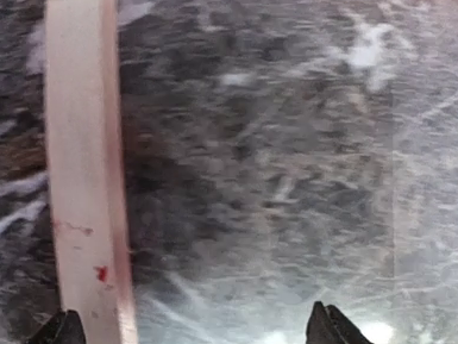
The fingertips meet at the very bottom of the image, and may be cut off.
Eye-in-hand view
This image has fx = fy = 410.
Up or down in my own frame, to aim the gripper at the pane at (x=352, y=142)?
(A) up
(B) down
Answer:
(A)
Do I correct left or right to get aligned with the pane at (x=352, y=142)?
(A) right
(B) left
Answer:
(A)
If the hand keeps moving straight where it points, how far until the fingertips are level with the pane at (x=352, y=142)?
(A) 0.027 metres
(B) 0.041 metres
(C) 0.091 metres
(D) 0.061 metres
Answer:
(D)
